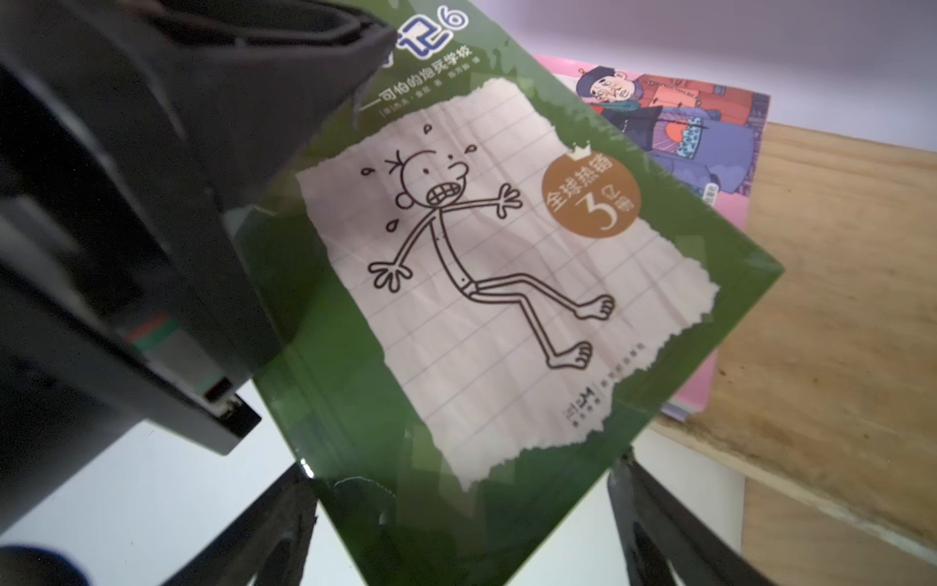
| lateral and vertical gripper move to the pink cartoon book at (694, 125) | 11 cm to the right; 8 cm up |
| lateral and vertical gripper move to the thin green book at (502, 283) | 1 cm to the right; 4 cm up |
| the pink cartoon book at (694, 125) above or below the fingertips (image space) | above |
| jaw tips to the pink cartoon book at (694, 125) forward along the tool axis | 12 cm |
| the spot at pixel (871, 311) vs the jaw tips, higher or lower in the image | higher |
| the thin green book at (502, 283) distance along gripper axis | 3 cm |
